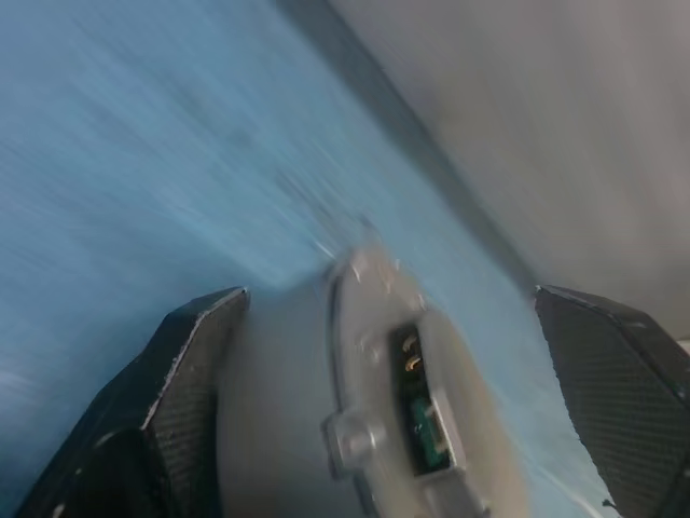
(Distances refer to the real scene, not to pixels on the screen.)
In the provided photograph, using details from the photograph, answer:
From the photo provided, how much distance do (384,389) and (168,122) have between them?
0.392 feet

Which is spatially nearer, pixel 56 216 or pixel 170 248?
pixel 56 216

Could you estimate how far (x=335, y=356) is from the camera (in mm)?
75

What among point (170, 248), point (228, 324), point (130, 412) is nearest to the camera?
point (130, 412)

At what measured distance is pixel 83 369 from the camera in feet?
0.28

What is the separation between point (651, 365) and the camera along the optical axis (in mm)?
64

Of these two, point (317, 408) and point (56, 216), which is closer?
point (317, 408)

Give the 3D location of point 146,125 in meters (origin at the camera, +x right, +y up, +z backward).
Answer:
(-0.064, 0.044, -0.133)

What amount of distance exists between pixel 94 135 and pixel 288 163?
0.337 feet

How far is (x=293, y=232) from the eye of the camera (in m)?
0.18

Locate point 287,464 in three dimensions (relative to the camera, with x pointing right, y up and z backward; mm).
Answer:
(-10, -33, -70)

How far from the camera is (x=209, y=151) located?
0.16 m

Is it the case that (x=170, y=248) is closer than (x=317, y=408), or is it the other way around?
(x=317, y=408)

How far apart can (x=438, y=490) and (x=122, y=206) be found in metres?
0.10

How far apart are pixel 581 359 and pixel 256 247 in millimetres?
104

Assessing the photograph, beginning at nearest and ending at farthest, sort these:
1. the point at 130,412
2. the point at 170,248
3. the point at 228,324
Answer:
the point at 130,412, the point at 228,324, the point at 170,248

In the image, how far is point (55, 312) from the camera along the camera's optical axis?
0.08 metres

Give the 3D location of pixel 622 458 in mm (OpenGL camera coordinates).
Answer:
(47, -33, -73)

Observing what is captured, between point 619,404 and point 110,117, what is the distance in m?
0.14

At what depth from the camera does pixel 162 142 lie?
135 millimetres

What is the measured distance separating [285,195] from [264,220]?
2.8 centimetres

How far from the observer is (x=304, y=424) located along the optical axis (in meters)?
0.07

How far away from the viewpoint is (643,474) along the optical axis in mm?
68
